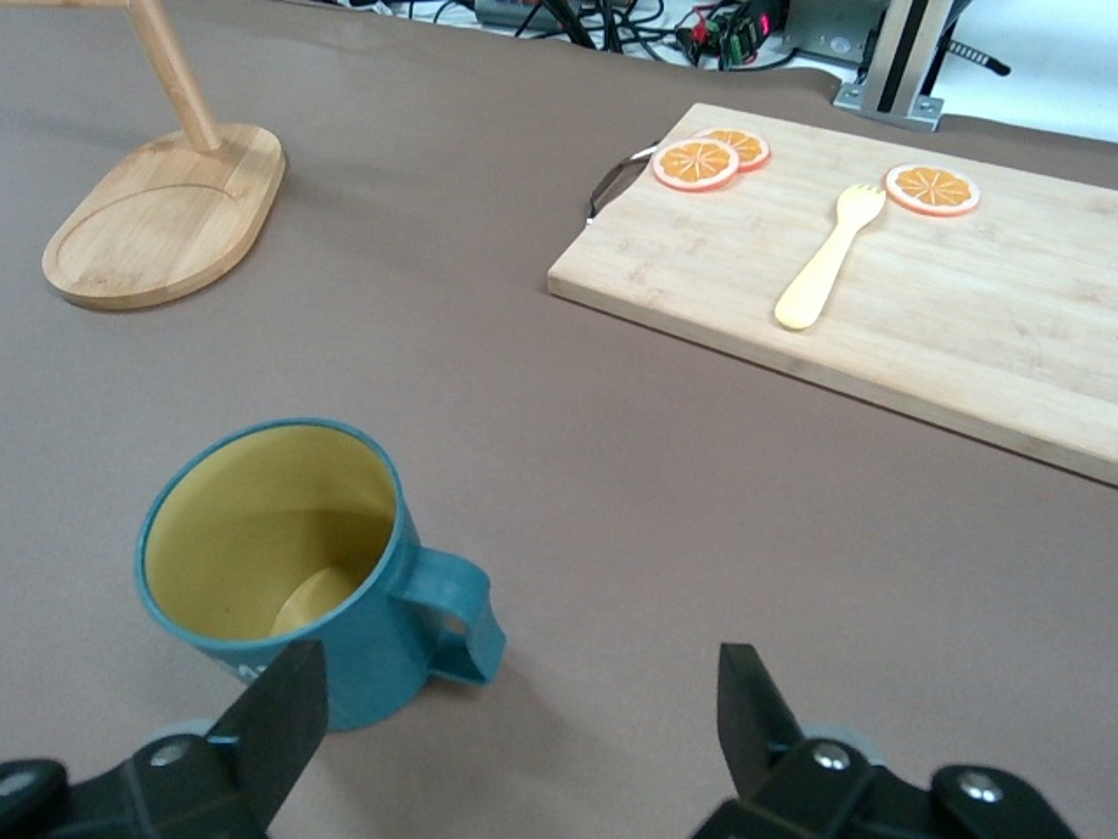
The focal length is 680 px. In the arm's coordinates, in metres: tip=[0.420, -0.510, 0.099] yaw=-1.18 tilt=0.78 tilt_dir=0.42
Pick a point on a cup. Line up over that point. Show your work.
Cup: pixel (287, 567)
Going straight down, the gripper lands at: (547, 785)
Error right in the picture ≈ -0.109 m
Error up in the picture ≈ 0.081 m
Picture right, in the arm's axes = (cos(yaw), sin(yaw)) = (cos(-1.18), sin(-1.18)) = (0.381, -0.925)
Picture up, in the arm's axes = (-sin(yaw), cos(yaw)) = (0.925, 0.381)
Move = error right * picture right + error up * picture up = -0.109 * (0.381, -0.925) + 0.081 * (0.925, 0.381) = (0.033, 0.132) m
Target = tip + move = (0.420, -0.510) + (0.033, 0.132) = (0.453, -0.378) m
Length of the move = sqrt(0.033^2 + 0.132^2) = 0.136 m
Lined up before the move (within 0.02 m)? 0.136 >= 0.02, so no
